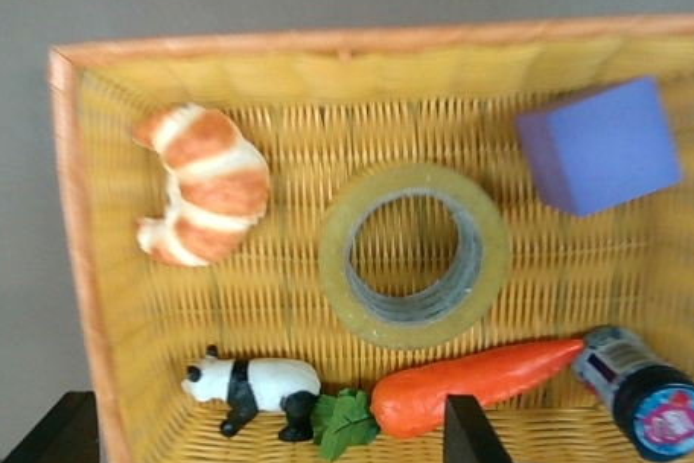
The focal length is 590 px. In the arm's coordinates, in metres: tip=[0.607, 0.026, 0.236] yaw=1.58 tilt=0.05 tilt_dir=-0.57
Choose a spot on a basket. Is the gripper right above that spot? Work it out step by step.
Basket: at (684, 264)
Where the gripper would land: (302, 253)
Error right in the picture ≈ 0.244 m
Error up in the picture ≈ -0.006 m
Picture right, in the arm's axes = (cos(yaw), sin(yaw)) = (cos(1.58), sin(1.58)) = (-0.009, 1.000)
Picture up, in the arm's axes = (-sin(yaw), cos(yaw)) = (-1.000, -0.009)
Move = error right · picture right + error up · picture up = 0.244 · (-0.009, 1.000) + (-0.006) · (-1.000, -0.009) = (0.004, 0.244) m
Target = tip + move = (0.607, 0.026) + (0.004, 0.244) = (0.611, 0.270) m
Distance to move = √(0.004² + 0.244²) = 0.244 m
Lined up (within 0.02 m)? 0.244 ≥ 0.02, so no
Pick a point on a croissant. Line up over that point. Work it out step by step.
Croissant: at (216, 169)
Where the gripper would land: (302, 253)
Error right in the picture ≈ -0.046 m
Error up in the picture ≈ 0.059 m
Picture right, in the arm's axes = (cos(yaw), sin(yaw)) = (cos(1.58), sin(1.58)) = (-0.009, 1.000)
Picture up, in the arm's axes = (-sin(yaw), cos(yaw)) = (-1.000, -0.009)
Move = error right · picture right + error up · picture up = -0.046 · (-0.009, 1.000) + 0.059 · (-1.000, -0.009) = (-0.059, -0.047) m
Target = tip + move = (0.607, 0.026) + (-0.059, -0.047) = (0.548, -0.021) m
Distance to move = √((-0.059)² + (-0.047)²) = 0.075 m
Already lined up (within 0.02 m)? 0.075 ≥ 0.02, so no
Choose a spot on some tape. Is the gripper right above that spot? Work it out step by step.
Tape: at (422, 320)
Where the gripper would land: (302, 253)
Error right in the picture ≈ 0.074 m
Error up in the picture ≈ -0.034 m
Picture right, in the arm's axes = (cos(yaw), sin(yaw)) = (cos(1.58), sin(1.58)) = (-0.009, 1.000)
Picture up, in the arm's axes = (-sin(yaw), cos(yaw)) = (-1.000, -0.009)
Move = error right · picture right + error up · picture up = 0.074 · (-0.009, 1.000) + (-0.034) · (-1.000, -0.009) = (0.033, 0.074) m
Target = tip + move = (0.607, 0.026) + (0.033, 0.074) = (0.640, 0.100) m
Distance to move = √(0.033² + 0.074²) = 0.081 m
Lined up (within 0.02 m)? 0.081 ≥ 0.02, so no
